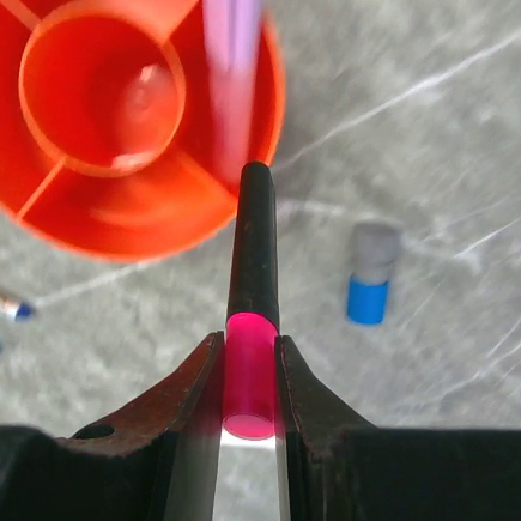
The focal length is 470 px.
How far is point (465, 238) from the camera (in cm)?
33.5
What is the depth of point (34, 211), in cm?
22.3
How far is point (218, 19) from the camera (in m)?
0.188
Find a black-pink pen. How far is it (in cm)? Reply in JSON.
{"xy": [256, 240], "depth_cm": 16.6}
